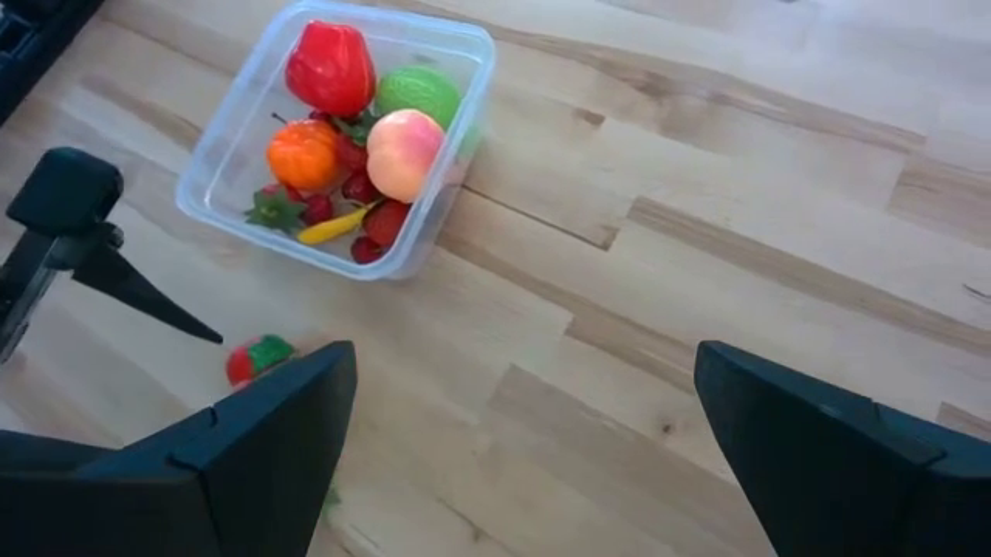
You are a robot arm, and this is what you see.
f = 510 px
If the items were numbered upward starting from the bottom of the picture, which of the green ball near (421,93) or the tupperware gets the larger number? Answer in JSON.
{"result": "the green ball"}

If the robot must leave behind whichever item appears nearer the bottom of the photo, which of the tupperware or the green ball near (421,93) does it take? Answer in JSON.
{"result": "the green ball"}

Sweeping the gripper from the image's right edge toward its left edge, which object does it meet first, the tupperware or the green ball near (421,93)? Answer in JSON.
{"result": "the green ball"}

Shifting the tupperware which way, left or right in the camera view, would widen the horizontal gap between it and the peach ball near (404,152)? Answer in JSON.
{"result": "left"}

